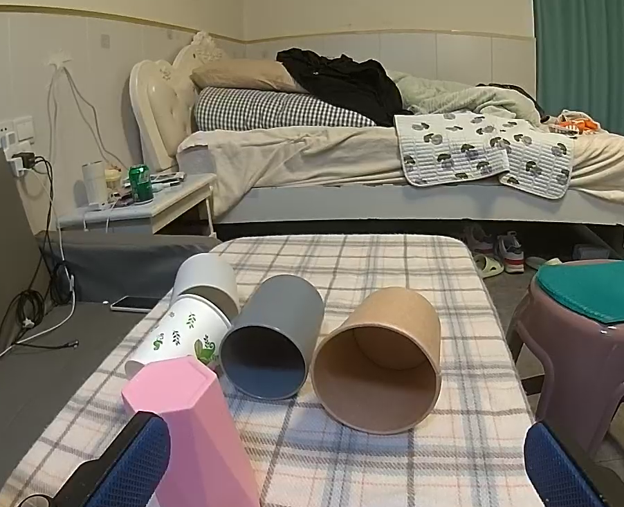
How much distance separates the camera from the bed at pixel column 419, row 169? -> Around 148.0 cm
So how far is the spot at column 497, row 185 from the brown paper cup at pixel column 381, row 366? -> Around 131.3 cm
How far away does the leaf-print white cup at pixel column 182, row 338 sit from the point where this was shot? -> Around 31.8 cm
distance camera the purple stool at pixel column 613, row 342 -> Around 43.4 cm
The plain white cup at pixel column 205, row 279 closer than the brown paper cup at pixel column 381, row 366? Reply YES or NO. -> NO
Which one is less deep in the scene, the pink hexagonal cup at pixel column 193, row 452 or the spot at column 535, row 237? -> The pink hexagonal cup at pixel column 193, row 452
